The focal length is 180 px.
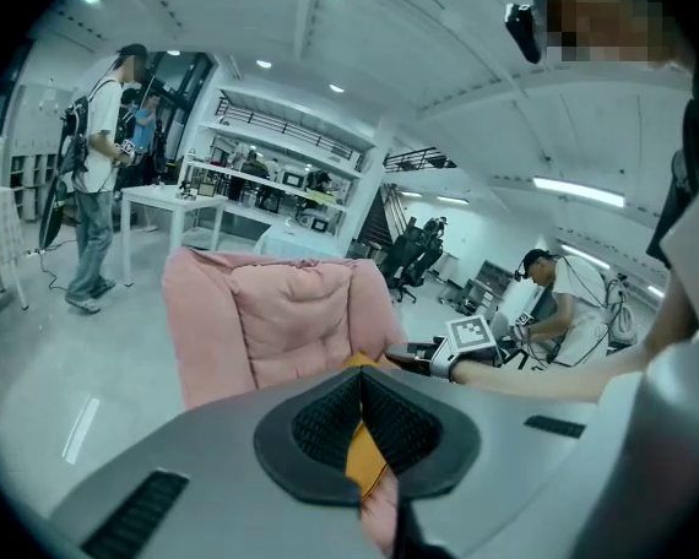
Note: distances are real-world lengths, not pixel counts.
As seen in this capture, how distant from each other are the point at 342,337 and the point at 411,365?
1.136 feet

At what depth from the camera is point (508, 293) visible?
307.9 centimetres

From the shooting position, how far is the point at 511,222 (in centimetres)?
310.8

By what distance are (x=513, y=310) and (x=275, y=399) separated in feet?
14.756

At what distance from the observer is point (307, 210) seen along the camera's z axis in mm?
2187

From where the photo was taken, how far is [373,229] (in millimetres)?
4897

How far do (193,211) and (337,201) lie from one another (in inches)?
73.52

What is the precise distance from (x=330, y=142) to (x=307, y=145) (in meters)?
0.299

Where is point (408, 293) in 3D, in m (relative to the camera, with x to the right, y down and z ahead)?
(0.988, 0.235, 2.987)

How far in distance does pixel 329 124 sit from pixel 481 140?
2193mm

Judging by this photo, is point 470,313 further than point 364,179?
Yes

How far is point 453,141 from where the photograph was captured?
2.329m

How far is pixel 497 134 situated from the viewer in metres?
1.646

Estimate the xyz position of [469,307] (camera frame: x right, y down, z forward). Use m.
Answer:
(2.511, 0.584, 3.457)

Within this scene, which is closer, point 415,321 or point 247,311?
point 247,311

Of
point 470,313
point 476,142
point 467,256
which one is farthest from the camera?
point 467,256

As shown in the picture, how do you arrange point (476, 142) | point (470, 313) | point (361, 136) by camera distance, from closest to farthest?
point (361, 136), point (476, 142), point (470, 313)

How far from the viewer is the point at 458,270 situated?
411.9 centimetres

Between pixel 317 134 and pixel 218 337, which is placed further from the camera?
pixel 317 134

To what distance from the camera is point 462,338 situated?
24.7 centimetres

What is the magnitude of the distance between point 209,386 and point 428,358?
328mm

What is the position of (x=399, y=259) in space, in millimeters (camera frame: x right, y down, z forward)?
(569, -235, 2078)

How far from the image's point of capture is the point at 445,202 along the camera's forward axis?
454.2cm
